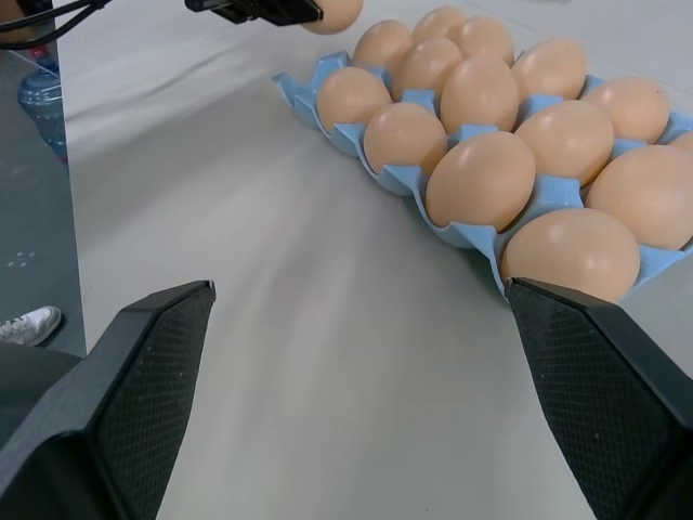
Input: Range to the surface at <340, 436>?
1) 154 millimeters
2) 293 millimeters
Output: 1)
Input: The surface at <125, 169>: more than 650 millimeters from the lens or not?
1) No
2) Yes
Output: 1)
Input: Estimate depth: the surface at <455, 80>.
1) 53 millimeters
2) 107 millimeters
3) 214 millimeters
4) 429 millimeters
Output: 3)
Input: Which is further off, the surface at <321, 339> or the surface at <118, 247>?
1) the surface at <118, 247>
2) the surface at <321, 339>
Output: 1)
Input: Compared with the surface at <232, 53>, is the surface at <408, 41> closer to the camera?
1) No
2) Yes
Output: 2)
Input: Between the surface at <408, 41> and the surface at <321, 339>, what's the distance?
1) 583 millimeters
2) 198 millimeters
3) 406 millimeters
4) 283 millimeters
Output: 2)
